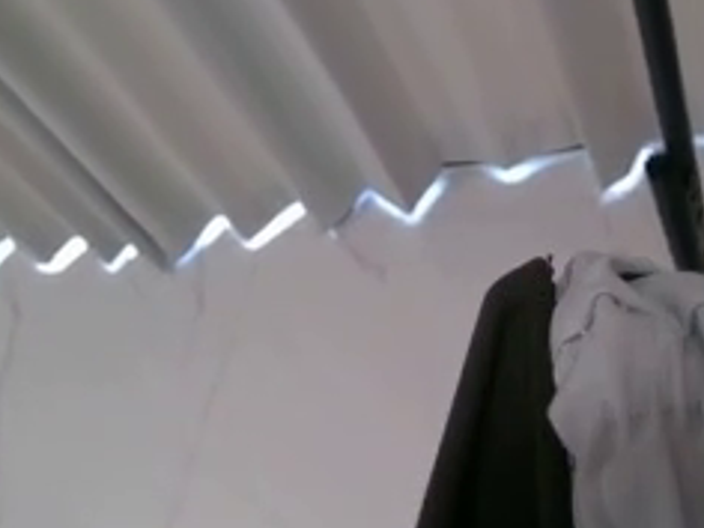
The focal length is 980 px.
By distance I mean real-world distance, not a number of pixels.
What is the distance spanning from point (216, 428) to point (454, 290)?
473mm

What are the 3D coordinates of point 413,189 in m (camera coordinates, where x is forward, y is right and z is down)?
(1.797, 0.119, -0.135)

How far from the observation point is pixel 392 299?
67.18 inches

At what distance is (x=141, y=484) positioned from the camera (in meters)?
1.682

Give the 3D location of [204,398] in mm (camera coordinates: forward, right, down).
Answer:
(1749, -254, 241)

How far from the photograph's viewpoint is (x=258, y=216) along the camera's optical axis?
191.9 cm

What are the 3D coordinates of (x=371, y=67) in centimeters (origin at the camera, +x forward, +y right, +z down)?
(162.9, 3.8, -32.2)

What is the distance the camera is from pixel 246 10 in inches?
60.66

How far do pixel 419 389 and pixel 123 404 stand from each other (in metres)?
0.580

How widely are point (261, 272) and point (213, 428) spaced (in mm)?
329

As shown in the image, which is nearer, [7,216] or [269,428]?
[269,428]

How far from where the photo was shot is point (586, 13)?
1.447m

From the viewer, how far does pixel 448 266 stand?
170.2 centimetres

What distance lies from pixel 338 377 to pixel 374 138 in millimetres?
415

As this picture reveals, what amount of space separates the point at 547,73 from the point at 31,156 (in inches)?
37.30

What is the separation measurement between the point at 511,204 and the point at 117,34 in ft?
2.328

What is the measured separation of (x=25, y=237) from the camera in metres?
2.120

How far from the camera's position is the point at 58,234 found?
210.6 cm

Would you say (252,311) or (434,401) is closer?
(434,401)

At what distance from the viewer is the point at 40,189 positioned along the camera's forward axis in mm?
1930

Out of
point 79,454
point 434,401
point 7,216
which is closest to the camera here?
point 434,401

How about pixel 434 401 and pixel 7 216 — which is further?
pixel 7 216

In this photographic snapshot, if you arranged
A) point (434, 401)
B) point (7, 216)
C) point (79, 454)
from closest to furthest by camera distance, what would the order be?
point (434, 401), point (79, 454), point (7, 216)
